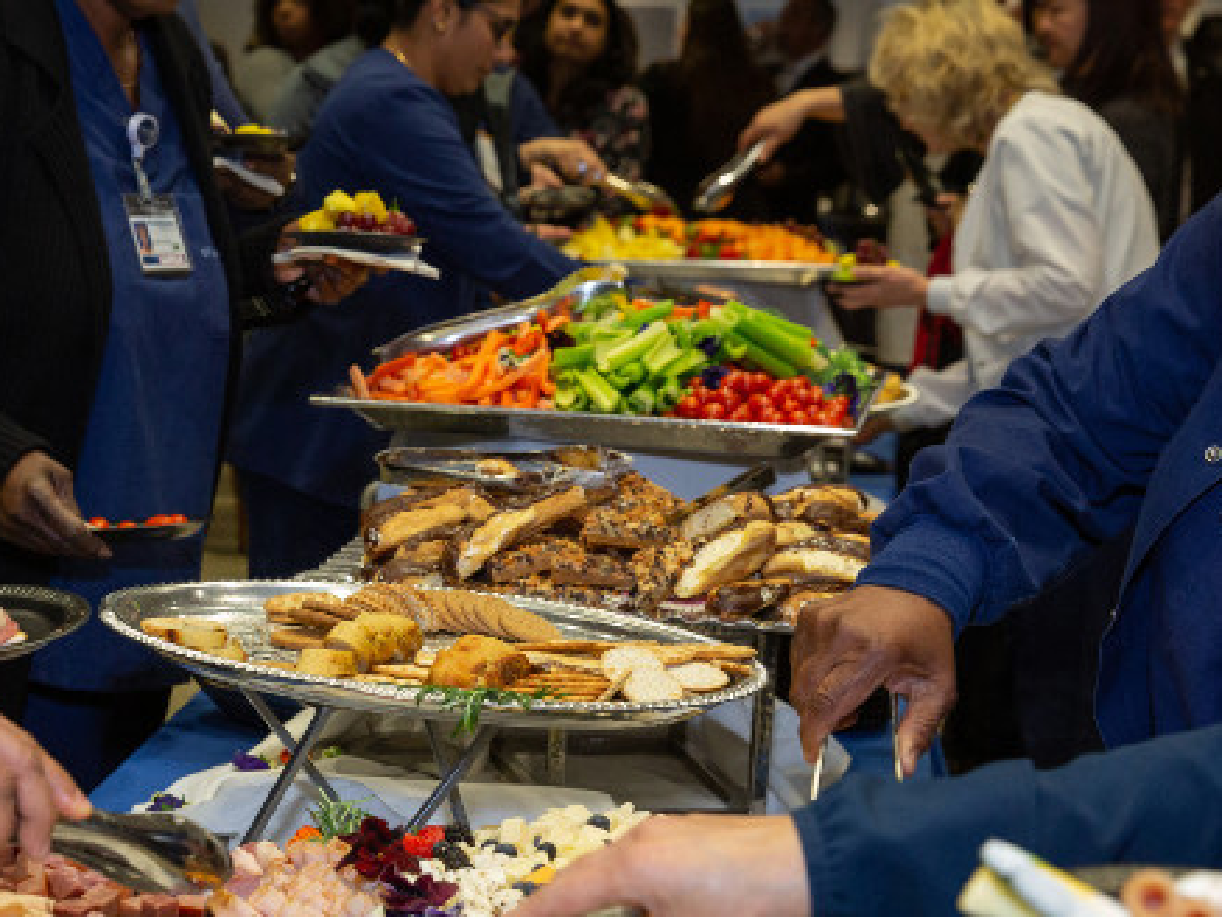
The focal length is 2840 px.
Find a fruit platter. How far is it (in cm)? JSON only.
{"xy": [624, 376], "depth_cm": 284.0}
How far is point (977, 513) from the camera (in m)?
1.789
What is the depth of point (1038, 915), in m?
1.154
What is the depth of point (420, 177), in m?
3.310
